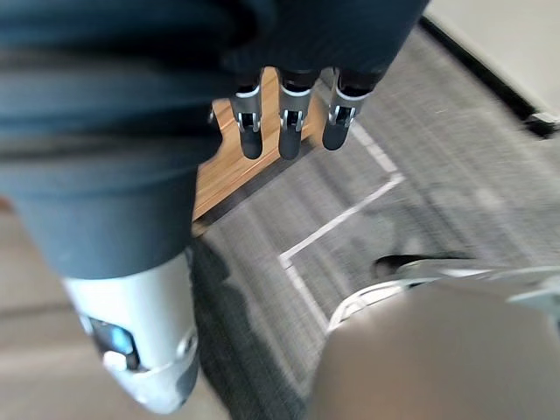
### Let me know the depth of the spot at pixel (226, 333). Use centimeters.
62.0

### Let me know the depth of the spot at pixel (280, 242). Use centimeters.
61.4

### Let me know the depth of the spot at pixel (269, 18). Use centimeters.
4.8

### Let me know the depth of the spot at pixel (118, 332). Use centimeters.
7.5

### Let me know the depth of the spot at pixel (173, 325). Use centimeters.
8.1

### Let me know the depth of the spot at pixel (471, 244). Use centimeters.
49.6

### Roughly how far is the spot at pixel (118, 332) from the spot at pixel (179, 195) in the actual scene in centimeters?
4.5

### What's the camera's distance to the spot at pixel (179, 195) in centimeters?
6.3

